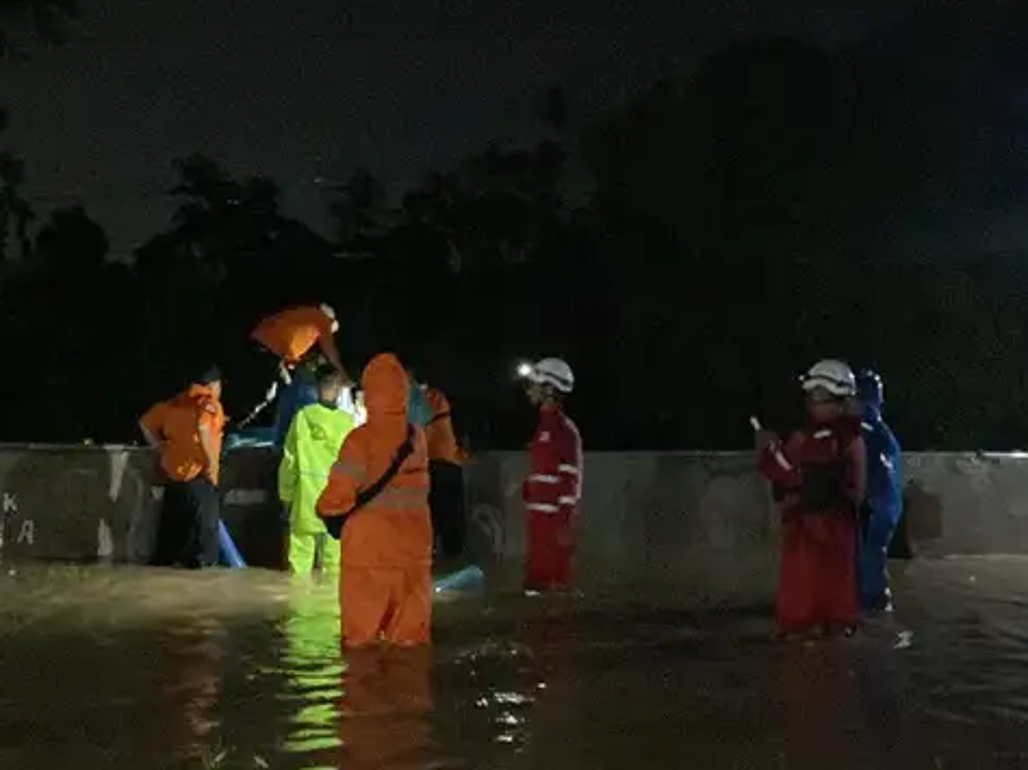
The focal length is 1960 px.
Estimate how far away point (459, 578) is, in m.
14.117
